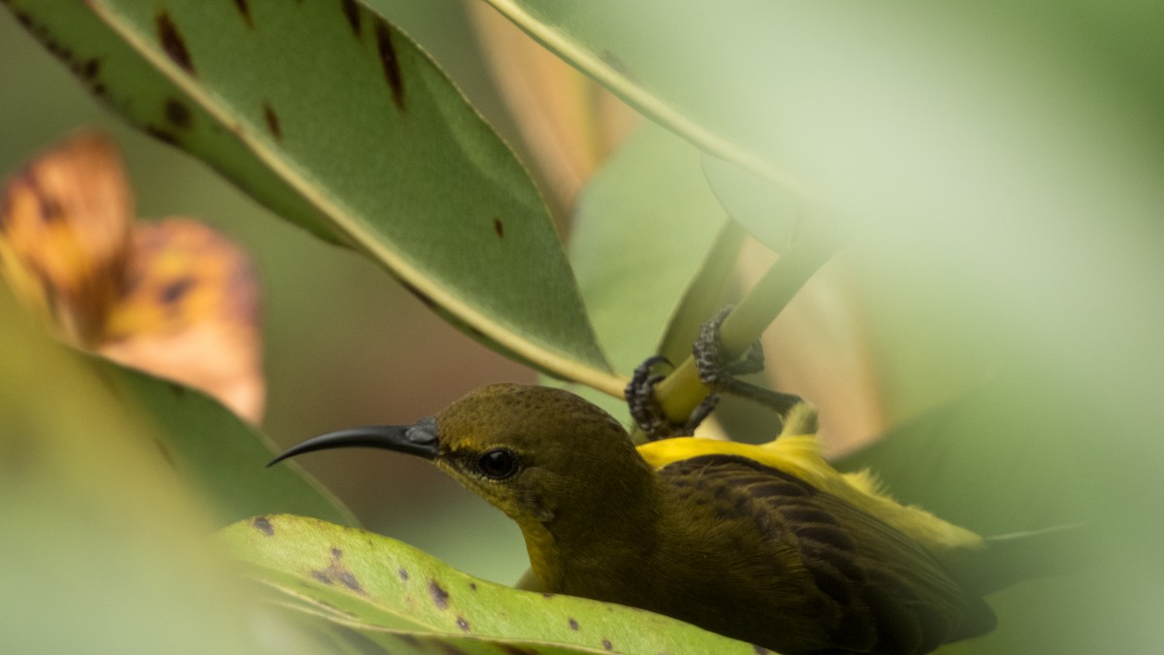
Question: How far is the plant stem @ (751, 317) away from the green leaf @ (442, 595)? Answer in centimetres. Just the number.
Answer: 7

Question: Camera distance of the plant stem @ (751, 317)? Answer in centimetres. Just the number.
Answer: 23

